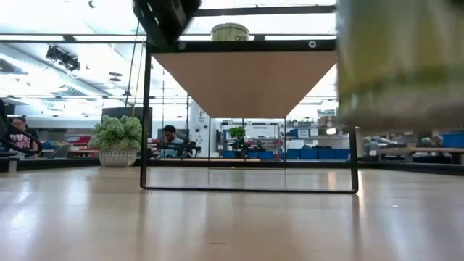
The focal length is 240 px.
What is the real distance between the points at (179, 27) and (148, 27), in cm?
3.2
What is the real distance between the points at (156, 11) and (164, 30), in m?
0.02
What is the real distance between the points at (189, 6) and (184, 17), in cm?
1.7
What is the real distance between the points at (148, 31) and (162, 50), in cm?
1.8
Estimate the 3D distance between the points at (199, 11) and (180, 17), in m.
0.02
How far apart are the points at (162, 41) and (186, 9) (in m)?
0.05
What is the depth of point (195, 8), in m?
0.20
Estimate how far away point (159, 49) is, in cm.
18.6
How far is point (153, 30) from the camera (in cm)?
16.7
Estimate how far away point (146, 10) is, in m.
0.16
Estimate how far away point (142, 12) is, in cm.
15.8
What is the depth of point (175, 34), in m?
0.19
